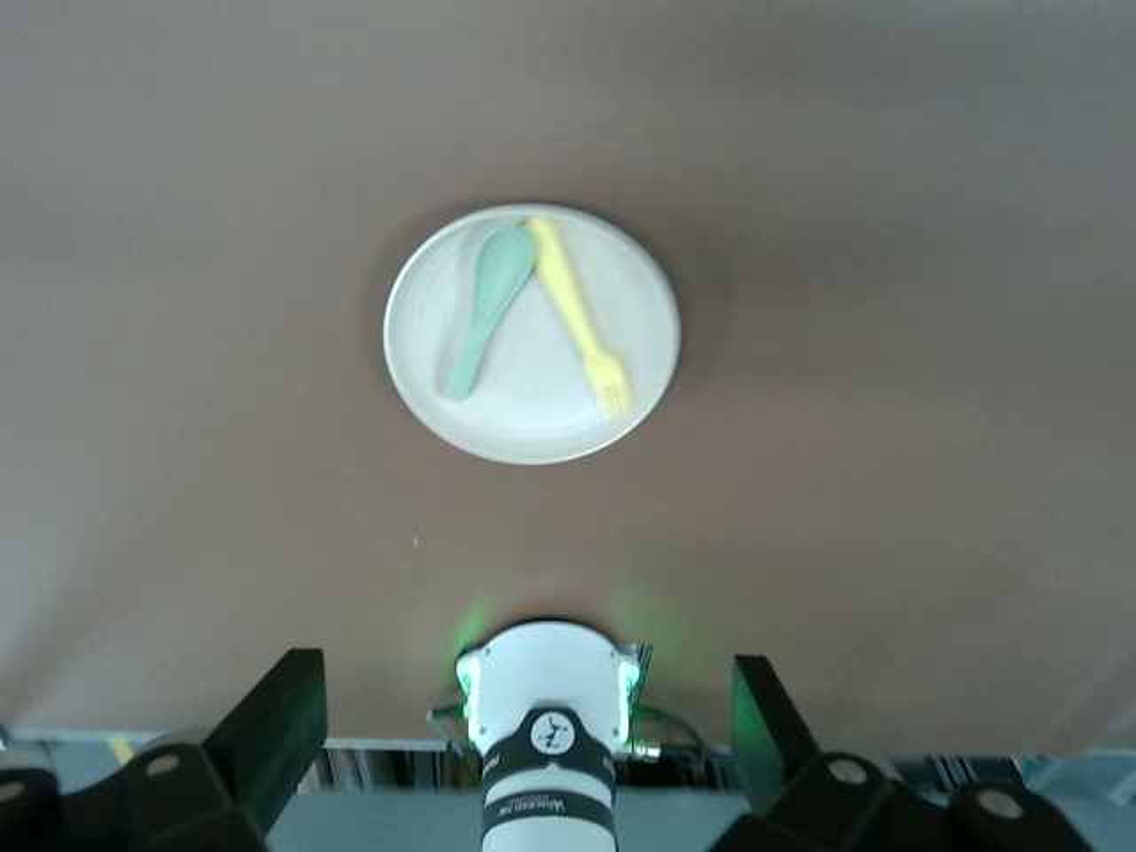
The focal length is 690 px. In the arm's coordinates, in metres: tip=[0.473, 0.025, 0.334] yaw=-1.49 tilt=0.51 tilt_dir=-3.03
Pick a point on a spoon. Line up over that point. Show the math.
Spoon: pixel (506, 258)
Spot straight below the gripper: (543, 237)
Gap right in the image ≈ -0.024 m
Gap up in the image ≈ -0.012 m
Image right, in the arm's axes = (cos(yaw), sin(yaw)) = (cos(-1.49), sin(-1.49)) = (0.081, -0.997)
Image up, in the arm's axes = (-sin(yaw), cos(yaw)) = (0.997, 0.081)
Move = gap right · image right + gap up · image up = -0.024 · (0.081, -0.997) + (-0.012) · (0.997, 0.081) = (-0.014, 0.023) m
Target = tip + move = (0.473, 0.025) + (-0.014, 0.023) = (0.459, 0.048) m
Distance to move = √((-0.014)² + 0.023²) = 0.027 m
Lined up to begin with (within 0.02 m)? 0.027 ≥ 0.02, so no
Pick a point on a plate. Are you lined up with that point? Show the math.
Plate: pixel (529, 412)
Spot straight below the gripper: (543, 237)
Gap right in the image ≈ -0.016 m
Gap up in the image ≈ -0.138 m
Image right, in the arm's axes = (cos(yaw), sin(yaw)) = (cos(-1.49), sin(-1.49)) = (0.081, -0.997)
Image up, in the arm's axes = (-sin(yaw), cos(yaw)) = (0.997, 0.081)
Move = gap right · image right + gap up · image up = -0.016 · (0.081, -0.997) + (-0.138) · (0.997, 0.081) = (-0.139, 0.005) m
Target = tip + move = (0.473, 0.025) + (-0.139, 0.005) = (0.334, 0.030) m
Distance to move = √((-0.139)² + 0.005²) = 0.139 m
Lined up (within 0.02 m)? 0.139 ≥ 0.02, so no
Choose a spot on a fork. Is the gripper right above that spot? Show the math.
Fork: pixel (606, 371)
Spot straight below the gripper: (543, 237)
Gap right in the image ≈ 0.041 m
Gap up in the image ≈ -0.101 m
Image right, in the arm's axes = (cos(yaw), sin(yaw)) = (cos(-1.49), sin(-1.49)) = (0.081, -0.997)
Image up, in the arm's axes = (-sin(yaw), cos(yaw)) = (0.997, 0.081)
Move = gap right · image right + gap up · image up = 0.041 · (0.081, -0.997) + (-0.101) · (0.997, 0.081) = (-0.097, -0.049) m
Target = tip + move = (0.473, 0.025) + (-0.097, -0.049) = (0.376, -0.024) m
Distance to move = √((-0.097)² + (-0.049)²) = 0.109 m
Lined up (within 0.02 m)? 0.109 ≥ 0.02, so no
